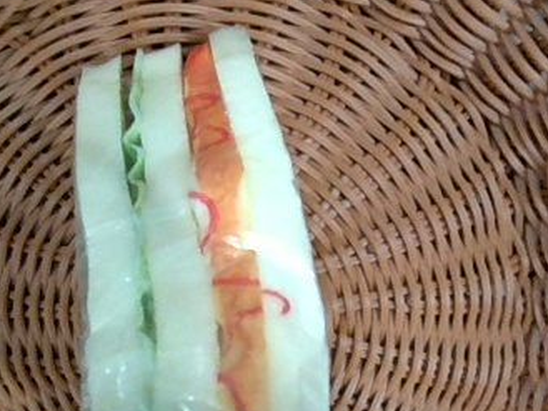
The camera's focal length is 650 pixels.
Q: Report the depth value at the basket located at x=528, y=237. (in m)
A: 0.21
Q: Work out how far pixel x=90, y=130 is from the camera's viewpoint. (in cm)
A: 16
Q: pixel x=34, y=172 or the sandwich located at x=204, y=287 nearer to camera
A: sandwich located at x=204, y=287
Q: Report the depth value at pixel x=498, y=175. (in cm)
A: 21
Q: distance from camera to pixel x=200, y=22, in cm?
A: 20
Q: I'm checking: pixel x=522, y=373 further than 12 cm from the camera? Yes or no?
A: yes
